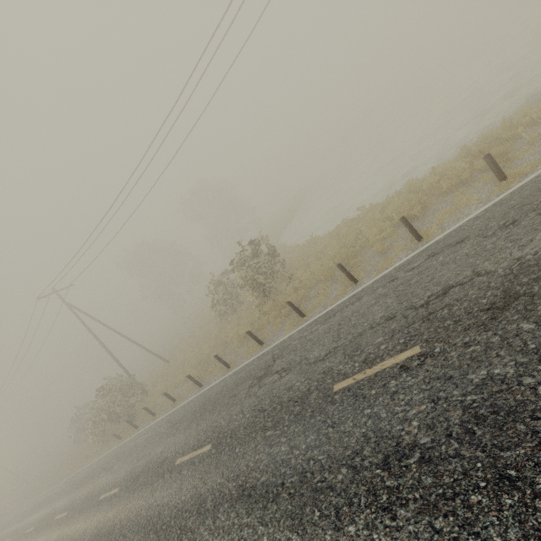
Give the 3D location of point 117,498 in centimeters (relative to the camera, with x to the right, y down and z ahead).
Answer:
(-661, 986, 1171)

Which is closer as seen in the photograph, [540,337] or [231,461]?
[540,337]

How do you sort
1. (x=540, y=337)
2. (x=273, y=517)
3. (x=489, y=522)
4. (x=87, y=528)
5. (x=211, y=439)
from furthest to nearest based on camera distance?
1. (x=87, y=528)
2. (x=211, y=439)
3. (x=273, y=517)
4. (x=540, y=337)
5. (x=489, y=522)

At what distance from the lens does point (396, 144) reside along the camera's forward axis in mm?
22156

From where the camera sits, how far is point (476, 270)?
5848 millimetres

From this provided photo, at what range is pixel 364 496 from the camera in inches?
171

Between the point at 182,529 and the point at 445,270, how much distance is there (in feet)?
31.2

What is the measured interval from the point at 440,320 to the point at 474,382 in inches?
60.1

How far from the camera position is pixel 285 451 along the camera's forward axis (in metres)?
6.27

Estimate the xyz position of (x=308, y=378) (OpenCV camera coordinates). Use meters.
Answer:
(1.08, 3.02, 7.57)

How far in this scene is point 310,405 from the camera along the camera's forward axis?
22.1 ft

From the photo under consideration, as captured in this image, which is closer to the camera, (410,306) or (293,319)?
(410,306)

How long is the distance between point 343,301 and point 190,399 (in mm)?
9944

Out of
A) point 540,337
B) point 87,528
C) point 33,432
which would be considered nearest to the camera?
point 540,337

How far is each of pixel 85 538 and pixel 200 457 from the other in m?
7.82

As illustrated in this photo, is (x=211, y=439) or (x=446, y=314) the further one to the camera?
(x=211, y=439)

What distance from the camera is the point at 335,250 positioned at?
1359cm

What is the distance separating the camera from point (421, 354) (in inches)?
211

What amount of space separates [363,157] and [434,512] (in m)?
30.9

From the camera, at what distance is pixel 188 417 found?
40.7 feet

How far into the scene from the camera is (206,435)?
9.68m
